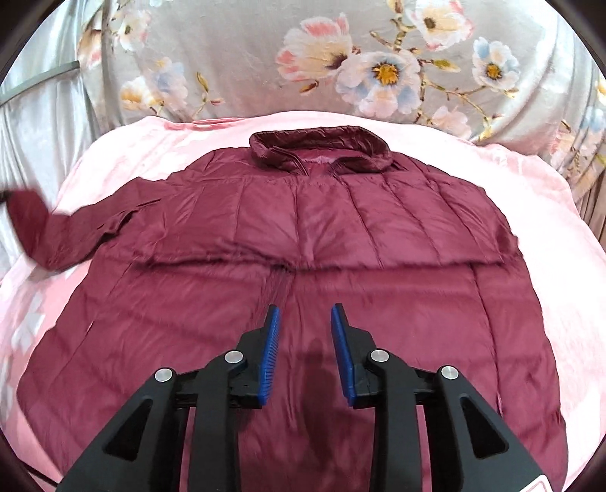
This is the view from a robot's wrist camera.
[request] Relative to the camera, is the spot at pixel column 296, row 289 farther off than the spot at pixel column 244, row 101? Return a boolean.
[reply] false
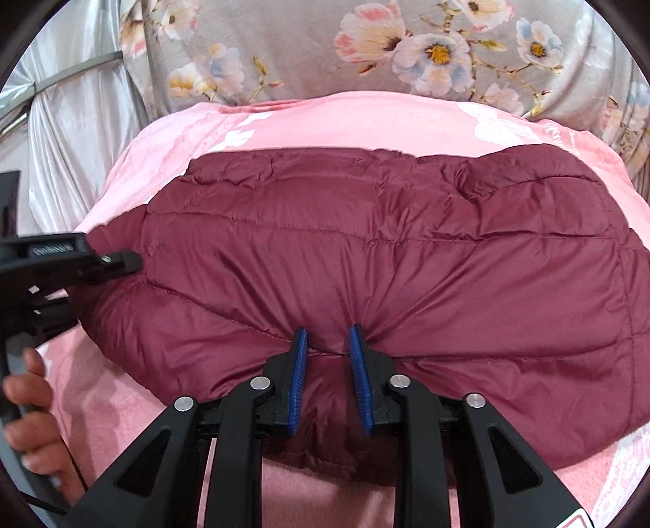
[request] Relative to the camera, is the spot at pixel column 407, row 260 farther off than the spot at pixel column 139, row 258? Return a boolean.
[reply] false
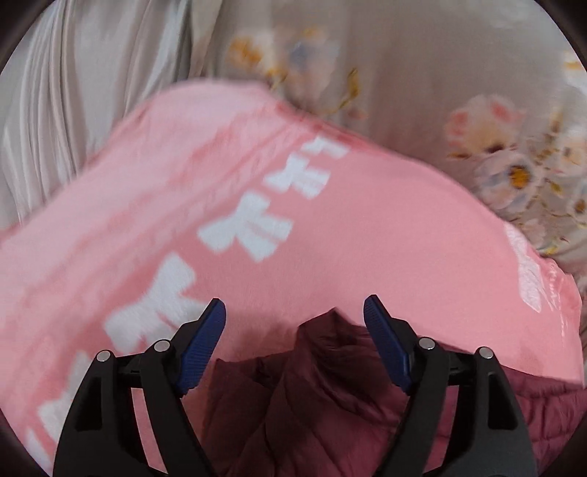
[request] Relative to the camera, is the spot at pixel column 125, row 163 farther off than the spot at pixel column 316, row 392? Return a boolean.
[reply] true
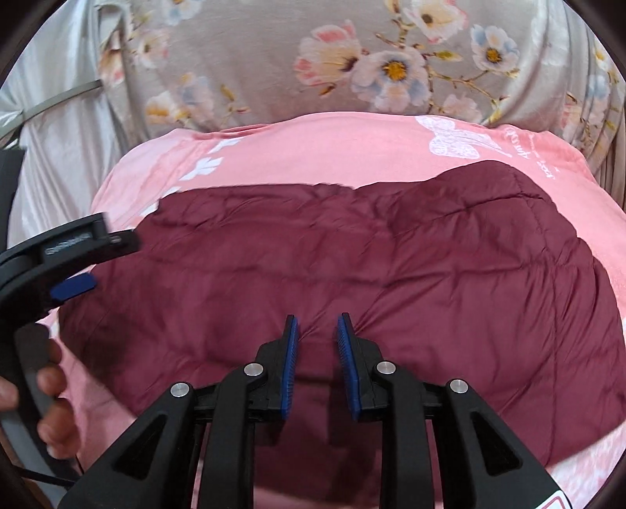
[request] Relative to the camera, is the spot at pixel column 315, row 362 farther off than the spot at pixel column 198, row 104? Return a boolean.
[reply] false
